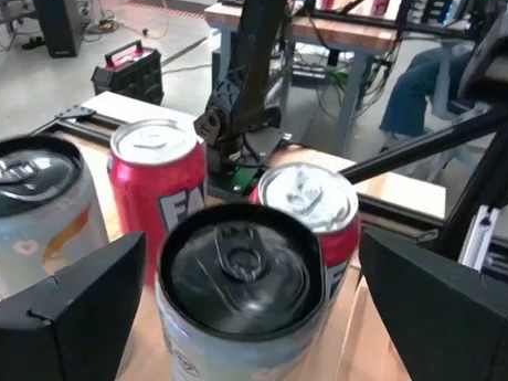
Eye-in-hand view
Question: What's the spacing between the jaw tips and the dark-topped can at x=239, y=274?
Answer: 0.010 m

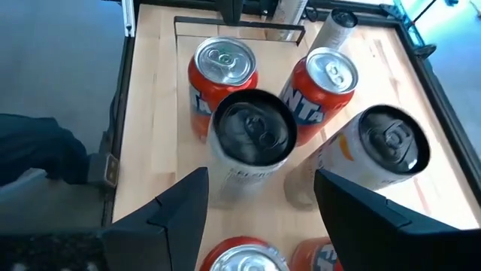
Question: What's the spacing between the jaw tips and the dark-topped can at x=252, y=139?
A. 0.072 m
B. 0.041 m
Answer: B.

